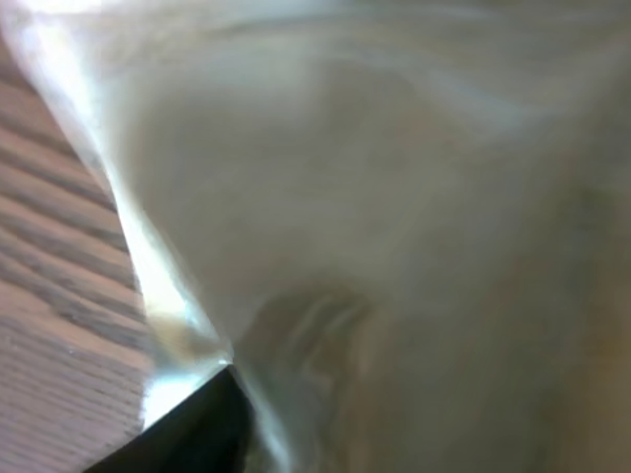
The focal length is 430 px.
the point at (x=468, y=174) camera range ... 84 mm.
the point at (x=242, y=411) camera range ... 68 mm.
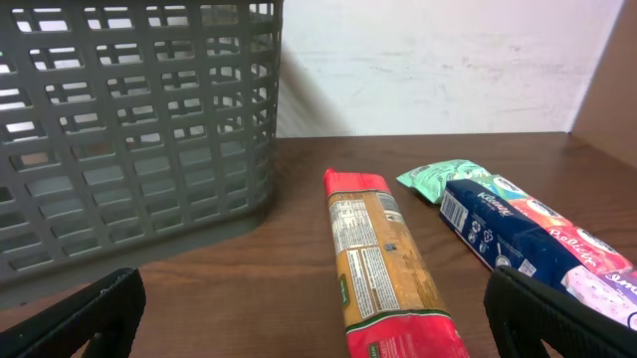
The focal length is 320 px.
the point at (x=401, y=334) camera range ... 235 mm.
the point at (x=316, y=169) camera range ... 517 mm.
